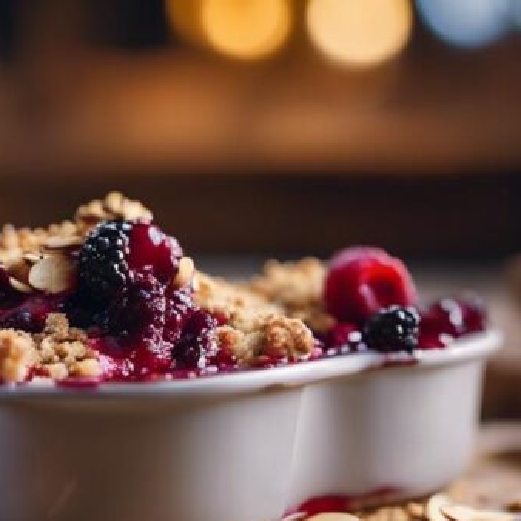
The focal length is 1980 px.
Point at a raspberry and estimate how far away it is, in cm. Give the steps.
Position in the image: (366, 284)
Endpoints: (326, 289), (410, 278)
Span in pixels = sqrt((410 - 326)**2 + (289 - 278)**2) = 85 px
True span ~ 2.2 cm
Depth = focal length * true span / span in pixels = 1980 * 2.2 / 85 = 51.2 cm
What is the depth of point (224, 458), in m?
0.462
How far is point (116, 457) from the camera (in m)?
0.451
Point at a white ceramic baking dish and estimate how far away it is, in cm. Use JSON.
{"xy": [170, 452], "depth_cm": 45.4}
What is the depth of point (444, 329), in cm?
52.4
